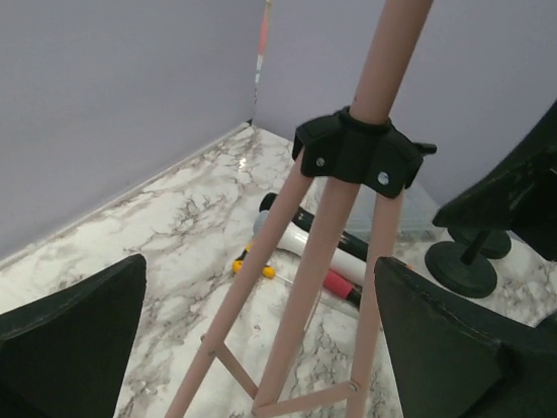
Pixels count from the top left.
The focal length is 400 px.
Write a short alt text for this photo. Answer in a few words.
Pink tripod stand on a marble-patterned table
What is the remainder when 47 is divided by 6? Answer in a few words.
The remainder is 5
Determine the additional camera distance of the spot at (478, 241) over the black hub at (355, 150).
about 0.399 m
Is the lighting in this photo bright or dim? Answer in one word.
Dim
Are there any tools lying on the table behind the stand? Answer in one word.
Yes
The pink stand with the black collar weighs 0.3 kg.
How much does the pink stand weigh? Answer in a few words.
0.3 kg
